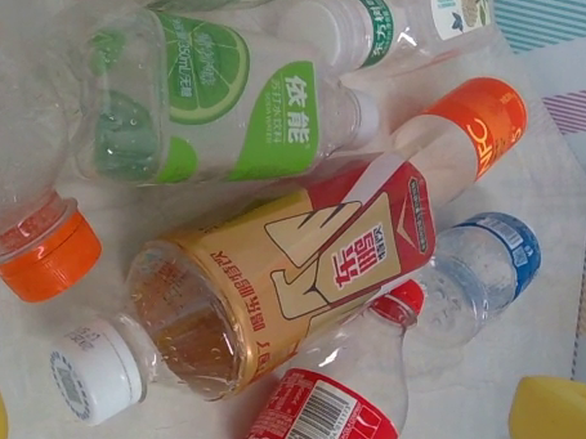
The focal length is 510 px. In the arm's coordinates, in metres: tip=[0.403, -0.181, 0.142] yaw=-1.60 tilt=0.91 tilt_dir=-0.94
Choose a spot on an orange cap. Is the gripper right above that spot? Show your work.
Orange cap: pixel (41, 251)
Going straight down, the gripper lands at: (50, 341)
Gap right in the image ~ -0.007 m
Gap up in the image ~ 0.028 m
Image right, in the arm's axes = (cos(yaw), sin(yaw)) = (cos(-1.60), sin(-1.60)) = (-0.029, -1.000)
Image up, in the arm's axes = (-sin(yaw), cos(yaw)) = (1.000, -0.029)
Move = gap right * image right + gap up * image up = -0.007 * (-0.029, -1.000) + 0.028 * (1.000, -0.029) = (0.028, 0.006) m
Goal = tip + move = (0.403, -0.181) + (0.028, 0.006) = (0.431, -0.175) m
Distance to move = sqrt(0.028**2 + 0.006**2) = 0.029 m
Lined up (within 0.02 m)? 0.029 >= 0.02, so no
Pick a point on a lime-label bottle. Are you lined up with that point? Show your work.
Lime-label bottle: pixel (222, 103)
Going straight down, the gripper lands at: (50, 341)
Gap right in the image ~ 0.045 m
Gap up in the image ~ 0.076 m
Image right, in the arm's axes = (cos(yaw), sin(yaw)) = (cos(-1.60), sin(-1.60)) = (-0.029, -1.000)
Image up, in the arm's axes = (-sin(yaw), cos(yaw)) = (1.000, -0.029)
Move = gap right * image right + gap up * image up = 0.045 * (-0.029, -1.000) + 0.076 * (1.000, -0.029) = (0.075, -0.047) m
Goal = tip + move = (0.403, -0.181) + (0.075, -0.047) = (0.478, -0.228) m
Distance to move = sqrt(0.075**2 + (-0.047)**2) = 0.089 m
Lined up (within 0.02 m)? 0.089 >= 0.02, so no
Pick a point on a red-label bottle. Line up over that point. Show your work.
Red-label bottle: pixel (325, 433)
Going straight down, the gripper lands at: (50, 341)
Gap right in the image ~ 0.111 m
Gap up in the image ~ -0.053 m
Image right, in the arm's axes = (cos(yaw), sin(yaw)) = (cos(-1.60), sin(-1.60)) = (-0.029, -1.000)
Image up, in the arm's axes = (-sin(yaw), cos(yaw)) = (1.000, -0.029)
Move = gap right * image right + gap up * image up = 0.111 * (-0.029, -1.000) + (-0.053) * (1.000, -0.029) = (-0.056, -0.109) m
Goal = tip + move = (0.403, -0.181) + (-0.056, -0.109) = (0.347, -0.290) m
Distance to move = sqrt((-0.056)**2 + (-0.109)**2) = 0.123 m
Lined up already (within 0.02 m)? 0.123 >= 0.02, so no
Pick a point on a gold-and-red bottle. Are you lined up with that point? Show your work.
Gold-and-red bottle: pixel (286, 277)
Going straight down, the gripper lands at: (50, 341)
Gap right in the image ~ 0.070 m
Gap up in the image ~ 0.017 m
Image right, in the arm's axes = (cos(yaw), sin(yaw)) = (cos(-1.60), sin(-1.60)) = (-0.029, -1.000)
Image up, in the arm's axes = (-sin(yaw), cos(yaw)) = (1.000, -0.029)
Move = gap right * image right + gap up * image up = 0.070 * (-0.029, -1.000) + 0.017 * (1.000, -0.029) = (0.015, -0.070) m
Goal = tip + move = (0.403, -0.181) + (0.015, -0.070) = (0.418, -0.251) m
Distance to move = sqrt(0.015**2 + (-0.070)**2) = 0.072 m
Lined up (within 0.02 m)? 0.072 >= 0.02, so no
